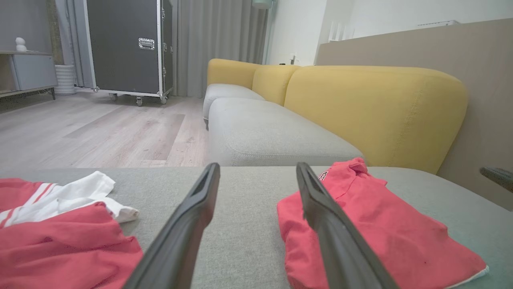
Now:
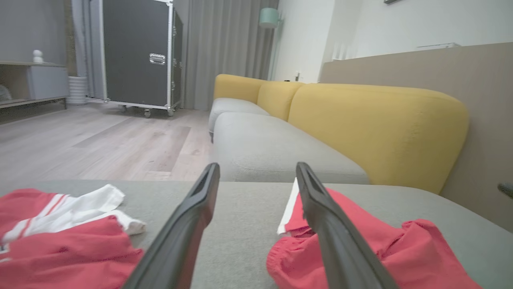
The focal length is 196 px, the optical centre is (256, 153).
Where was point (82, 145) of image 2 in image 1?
[74, 135]
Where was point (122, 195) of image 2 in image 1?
[113, 182]
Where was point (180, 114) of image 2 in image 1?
[174, 102]
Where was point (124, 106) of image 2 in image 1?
[115, 95]
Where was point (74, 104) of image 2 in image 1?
[63, 94]
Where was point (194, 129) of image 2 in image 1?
[188, 116]
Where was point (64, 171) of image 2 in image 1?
[56, 162]
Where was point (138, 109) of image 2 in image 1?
[130, 97]
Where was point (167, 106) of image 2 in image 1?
[160, 94]
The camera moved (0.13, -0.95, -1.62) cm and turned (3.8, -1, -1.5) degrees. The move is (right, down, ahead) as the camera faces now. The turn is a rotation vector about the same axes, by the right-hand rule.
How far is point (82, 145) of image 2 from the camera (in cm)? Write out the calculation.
Same point in image 1: (74, 135)
Lens distortion: too large to triangulate
Depth by eye ≈ 134.7 cm
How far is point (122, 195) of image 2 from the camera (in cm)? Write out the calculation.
Same point in image 1: (113, 182)
Lens distortion: small
Without the rotation = (113, 182) rotated by (-3.8, 1, 1.5) degrees = (116, 191)
Parallax in x = 116 - 122 = -6 px, too small to triangulate
Depth by eye ≈ 30.4 cm
